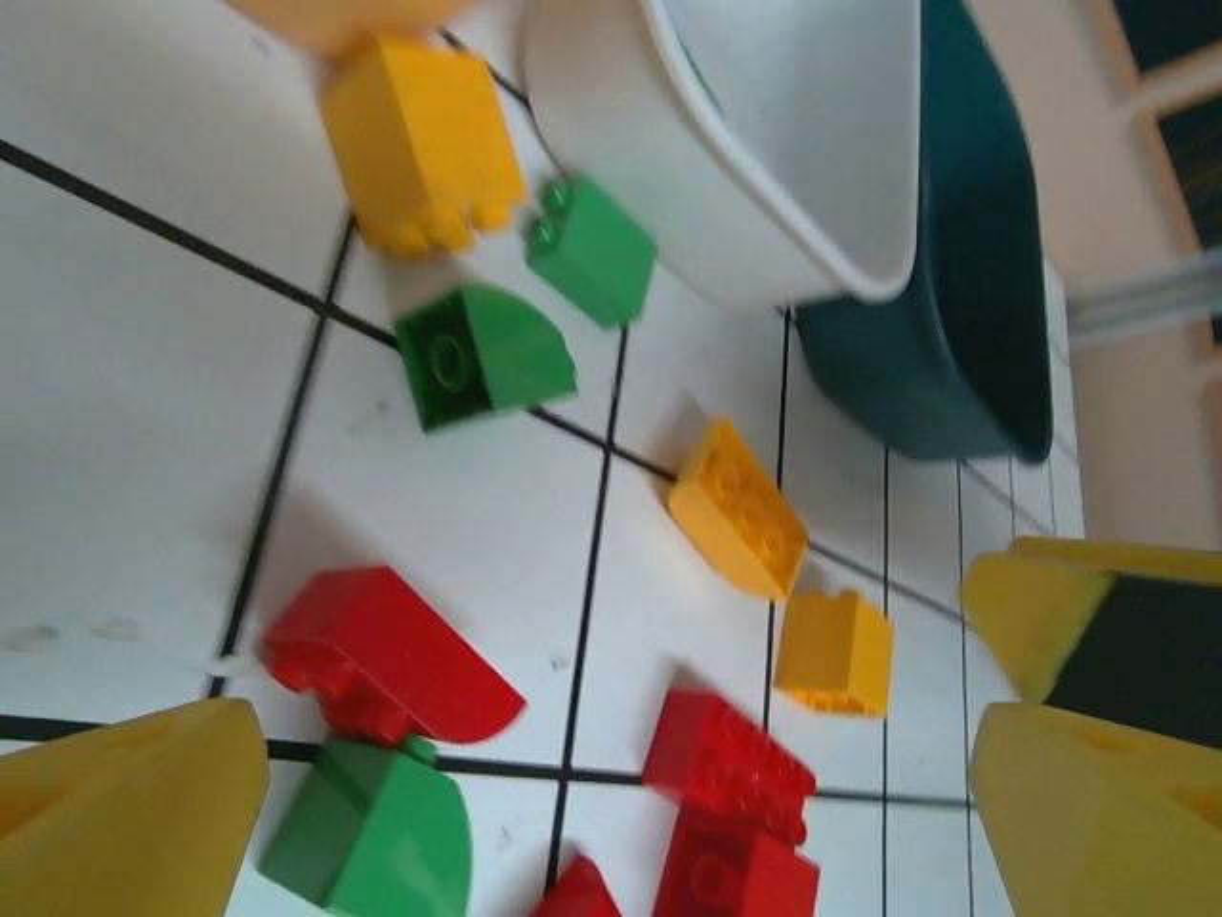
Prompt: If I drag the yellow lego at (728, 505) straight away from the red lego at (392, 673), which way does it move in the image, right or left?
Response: right

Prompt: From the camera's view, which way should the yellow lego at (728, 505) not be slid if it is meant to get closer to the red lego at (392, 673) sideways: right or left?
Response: right

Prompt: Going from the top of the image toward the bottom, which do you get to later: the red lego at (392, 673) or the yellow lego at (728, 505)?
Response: the red lego

